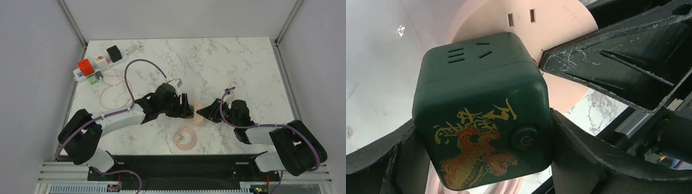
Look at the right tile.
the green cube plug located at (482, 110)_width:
0.05 m
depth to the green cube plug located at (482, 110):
0.10 m
